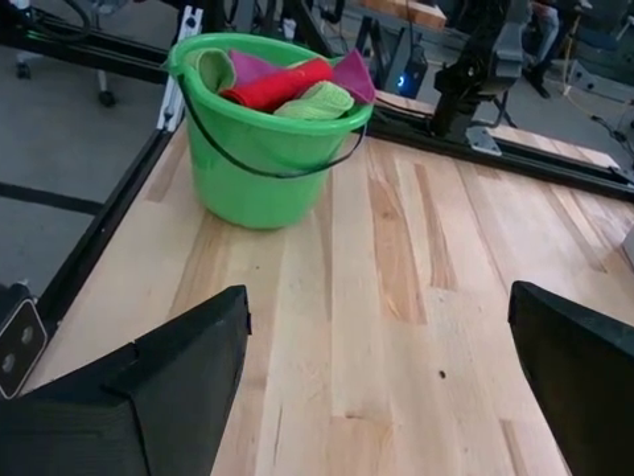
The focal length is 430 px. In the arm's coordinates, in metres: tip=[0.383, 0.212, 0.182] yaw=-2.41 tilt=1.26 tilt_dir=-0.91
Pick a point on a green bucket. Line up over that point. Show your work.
Green bucket: at (263, 154)
Going straight down, the gripper lands: below the picture
Offset right in the picture: about -0.058 m
Offset up in the picture: about 0.214 m
Picture right, in the arm's axes = (cos(yaw), sin(yaw)) = (cos(-2.41), sin(-2.41)) = (-0.744, -0.668)
Picture up, in the arm's axes = (-sin(yaw), cos(yaw)) = (0.668, -0.744)
Move = offset right * picture right + offset up * picture up = -0.058 * (-0.744, -0.668) + 0.214 * (0.668, -0.744) = (0.186, -0.120) m
New position = tip + move = (0.383, 0.212) + (0.186, -0.120) = (0.569, 0.092) m
Length of the move = sqrt(0.186^2 + (-0.120)^2) = 0.221 m
Lined up before the move (within 0.02 m)? 0.221 >= 0.02, so no
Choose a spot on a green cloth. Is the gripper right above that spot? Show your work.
Green cloth: at (325, 101)
Going straight down, the gripper lands: below the picture
Offset right in the picture: about -0.019 m
Offset up in the picture: about 0.238 m
Picture right, in the arm's axes = (cos(yaw), sin(yaw)) = (cos(-2.41), sin(-2.41)) = (-0.744, -0.668)
Picture up, in the arm's axes = (-sin(yaw), cos(yaw)) = (0.668, -0.744)
Move = offset right * picture right + offset up * picture up = -0.019 * (-0.744, -0.668) + 0.238 * (0.668, -0.744) = (0.173, -0.164) m
New position = tip + move = (0.383, 0.212) + (0.173, -0.164) = (0.556, 0.048) m
Length of the move = sqrt(0.173^2 + (-0.164)^2) = 0.238 m
Lined up (within 0.02 m)? 0.238 >= 0.02, so no
